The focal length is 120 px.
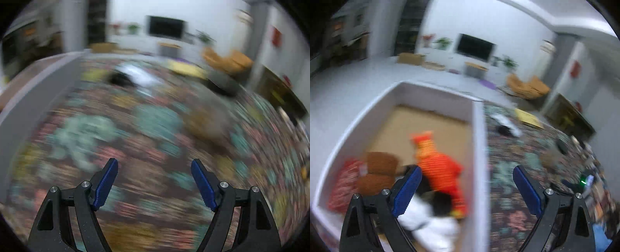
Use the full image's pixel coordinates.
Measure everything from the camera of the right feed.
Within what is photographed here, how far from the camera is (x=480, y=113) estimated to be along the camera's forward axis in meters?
0.348

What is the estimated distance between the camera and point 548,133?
2.245 feet

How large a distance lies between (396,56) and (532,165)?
141.98 inches

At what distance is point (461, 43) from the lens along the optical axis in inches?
87.00

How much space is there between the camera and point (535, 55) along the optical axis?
6.977 ft

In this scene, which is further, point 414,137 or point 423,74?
point 423,74

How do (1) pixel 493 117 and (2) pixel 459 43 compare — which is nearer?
(1) pixel 493 117

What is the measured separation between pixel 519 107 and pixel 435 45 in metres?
2.375

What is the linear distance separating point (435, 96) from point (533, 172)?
1.501ft

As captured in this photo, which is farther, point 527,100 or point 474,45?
point 527,100

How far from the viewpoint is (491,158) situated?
1.236 feet

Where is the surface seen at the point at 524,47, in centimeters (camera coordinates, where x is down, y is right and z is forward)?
(-206.4, 138.4, 207.1)

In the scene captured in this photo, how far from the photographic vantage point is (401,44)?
2.063 metres

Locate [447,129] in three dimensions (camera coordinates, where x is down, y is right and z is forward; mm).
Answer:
(-12, -62, 394)

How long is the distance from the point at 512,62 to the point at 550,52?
1042 millimetres

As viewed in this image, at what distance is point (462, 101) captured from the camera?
0.406 metres

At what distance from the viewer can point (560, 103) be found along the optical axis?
194.1 cm
